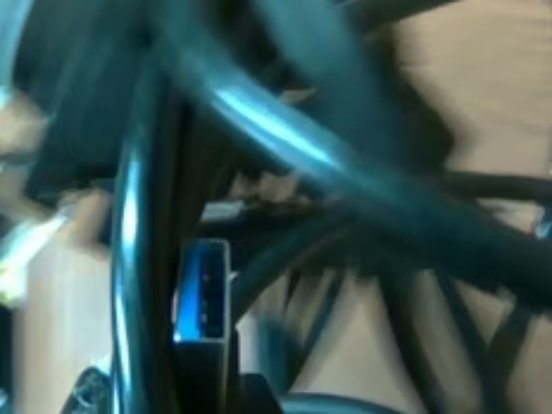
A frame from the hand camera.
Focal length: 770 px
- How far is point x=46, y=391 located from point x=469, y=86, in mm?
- 442 mm
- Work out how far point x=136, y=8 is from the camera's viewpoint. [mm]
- 160 mm
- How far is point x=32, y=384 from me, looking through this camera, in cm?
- 71.3 cm
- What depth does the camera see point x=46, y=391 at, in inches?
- 27.0 in
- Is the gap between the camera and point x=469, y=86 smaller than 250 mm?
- no
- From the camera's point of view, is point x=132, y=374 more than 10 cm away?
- no
